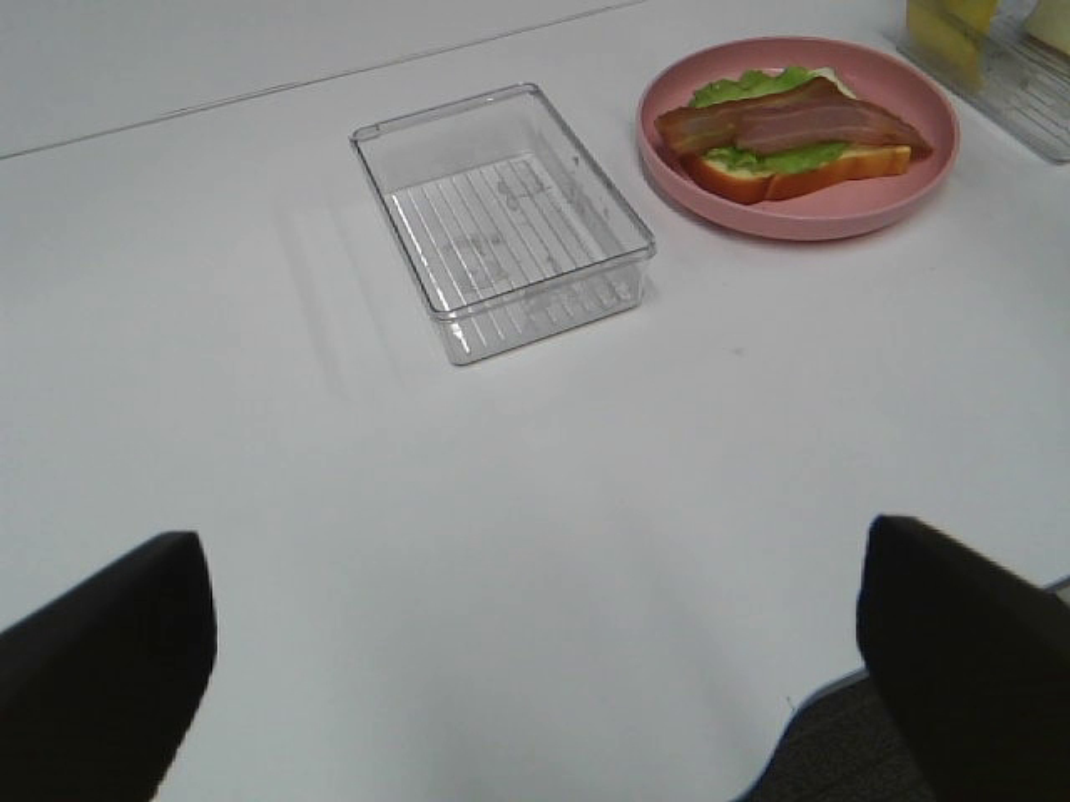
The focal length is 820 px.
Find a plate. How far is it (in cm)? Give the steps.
Pixel: (853, 208)
Opposite edges: (637, 138), (958, 138)
Size in the image = 958 − 637 = 321 px
Physical size ≈ 20.6 cm
Depth = focal length × physical size ÷ size in the image = 820 × 20.6 ÷ 321 = 52.6 cm
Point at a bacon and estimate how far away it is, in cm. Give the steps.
Pixel: (841, 117)
Opposite edges: (738, 125), (908, 125)
Size in the image = 908 − 738 = 170 px
Physical size ≈ 11.3 cm
Depth = focal length × physical size ÷ size in the image = 820 × 11.3 ÷ 170 = 54.5 cm
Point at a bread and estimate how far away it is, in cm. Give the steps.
Pixel: (860, 162)
Opposite edges: (694, 181), (907, 168)
Size in the image = √((907 − 694)² + (181 − 168)²) = 213 px
Physical size ≈ 14.1 cm
Depth = focal length × physical size ÷ size in the image = 820 × 14.1 ÷ 213 = 54.3 cm
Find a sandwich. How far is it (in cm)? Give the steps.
Pixel: (786, 134)
Opposite edges: (674, 155), (884, 108)
Size in the image = √((884 − 674)² + (155 − 108)²) = 215 px
Physical size ≈ 14.5 cm
Depth = focal length × physical size ÷ size in the image = 820 × 14.5 ÷ 215 = 55.3 cm
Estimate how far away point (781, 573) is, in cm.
38.0
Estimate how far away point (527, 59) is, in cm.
68.8
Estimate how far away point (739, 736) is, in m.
0.335
